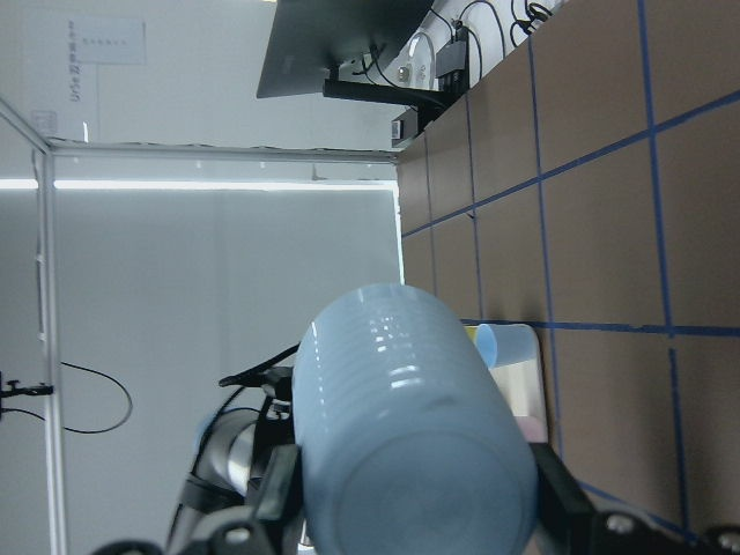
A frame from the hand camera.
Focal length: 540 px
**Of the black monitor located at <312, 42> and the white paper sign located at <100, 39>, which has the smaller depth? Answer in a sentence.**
Of the two, the black monitor located at <312, 42> and the white paper sign located at <100, 39>, the one nearest the camera is the black monitor.

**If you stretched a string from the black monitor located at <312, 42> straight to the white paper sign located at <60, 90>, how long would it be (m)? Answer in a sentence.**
The estimated distance from the white paper sign located at <60, 90> to the black monitor located at <312, 42> is 1.838 m.

